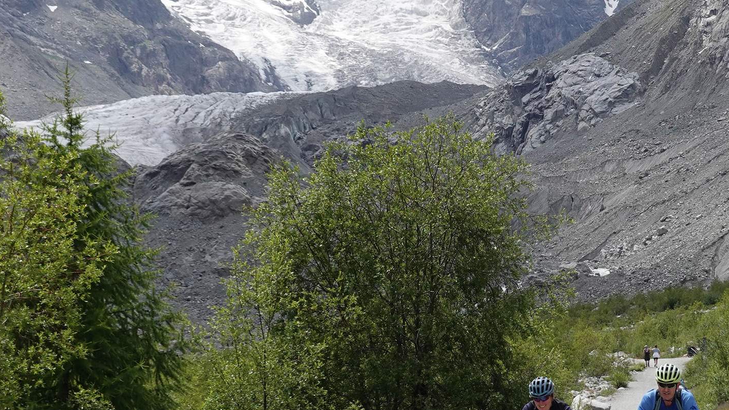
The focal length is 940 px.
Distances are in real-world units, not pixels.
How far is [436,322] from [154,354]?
9.57 meters

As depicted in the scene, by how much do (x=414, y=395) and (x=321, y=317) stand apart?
3.58 m

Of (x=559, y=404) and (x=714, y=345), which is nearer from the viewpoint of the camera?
(x=559, y=404)

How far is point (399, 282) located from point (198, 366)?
28.1ft

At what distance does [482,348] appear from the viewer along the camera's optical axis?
27.9m

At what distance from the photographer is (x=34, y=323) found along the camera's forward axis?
16771mm

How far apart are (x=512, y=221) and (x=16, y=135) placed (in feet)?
56.7

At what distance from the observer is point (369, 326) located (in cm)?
2734

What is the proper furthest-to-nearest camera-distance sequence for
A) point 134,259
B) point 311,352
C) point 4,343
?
point 311,352, point 134,259, point 4,343

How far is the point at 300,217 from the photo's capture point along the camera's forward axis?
2858cm

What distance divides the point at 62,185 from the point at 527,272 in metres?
15.9

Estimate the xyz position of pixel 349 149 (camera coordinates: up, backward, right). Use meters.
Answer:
(1.76, -29.75, -0.47)

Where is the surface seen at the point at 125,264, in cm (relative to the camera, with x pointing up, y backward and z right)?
(-128, -2031, -513)

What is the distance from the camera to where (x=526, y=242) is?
29.9m

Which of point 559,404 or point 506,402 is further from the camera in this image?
point 506,402

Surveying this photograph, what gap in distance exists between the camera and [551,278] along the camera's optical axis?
30265mm

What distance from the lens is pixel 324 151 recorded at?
29944 mm

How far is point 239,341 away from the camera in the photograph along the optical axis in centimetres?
2569

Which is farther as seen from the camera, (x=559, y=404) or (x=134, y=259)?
(x=134, y=259)

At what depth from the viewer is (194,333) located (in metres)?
24.5

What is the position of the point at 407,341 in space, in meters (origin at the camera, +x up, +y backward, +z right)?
(-4.02, -27.71, 1.27)

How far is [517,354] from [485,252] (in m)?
3.18

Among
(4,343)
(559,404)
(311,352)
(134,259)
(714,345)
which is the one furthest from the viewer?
(714,345)
